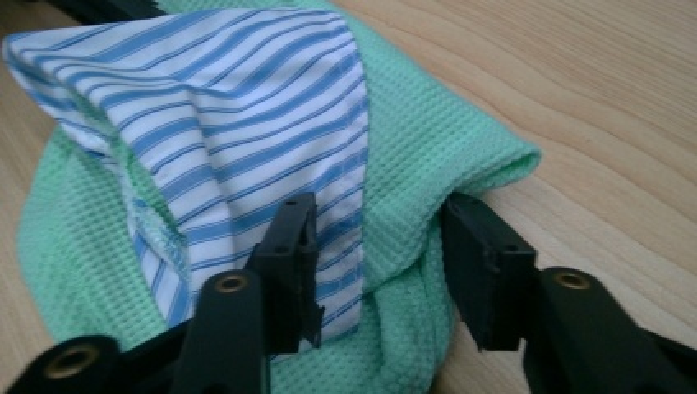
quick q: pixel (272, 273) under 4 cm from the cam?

No.

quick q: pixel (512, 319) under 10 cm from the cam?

Yes.

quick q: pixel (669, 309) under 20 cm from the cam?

Yes.

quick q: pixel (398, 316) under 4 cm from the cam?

No.

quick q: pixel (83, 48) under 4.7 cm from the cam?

No.

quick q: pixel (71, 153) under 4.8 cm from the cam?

No.

